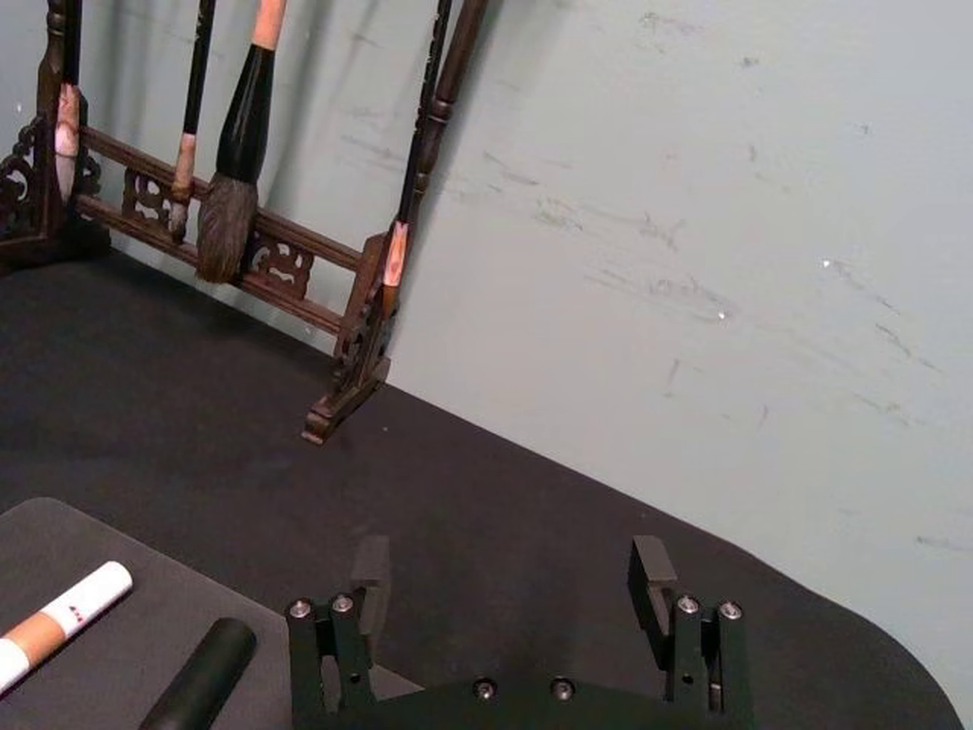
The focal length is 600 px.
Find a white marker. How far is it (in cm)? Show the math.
Location: (49, 630)
Endpoints: (44, 608), (69, 639)
Span in the image = √((69 − 44)² + (639 − 608)²) = 40 px
Real span ≈ 1.4 cm
Depth = focal length × real span / span in the image = 600 × 1.4 / 40 = 21.0 cm
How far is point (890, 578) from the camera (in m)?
0.39
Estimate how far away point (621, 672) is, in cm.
29.3
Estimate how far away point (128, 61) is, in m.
0.43
